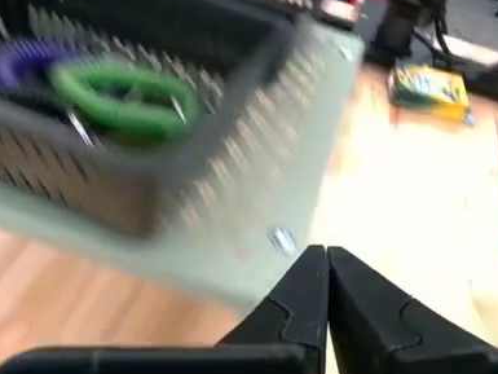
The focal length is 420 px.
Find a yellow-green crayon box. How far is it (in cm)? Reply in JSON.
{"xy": [428, 89], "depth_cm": 54.0}
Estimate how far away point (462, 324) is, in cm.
33.5
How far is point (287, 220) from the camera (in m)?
0.173
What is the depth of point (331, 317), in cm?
8.9
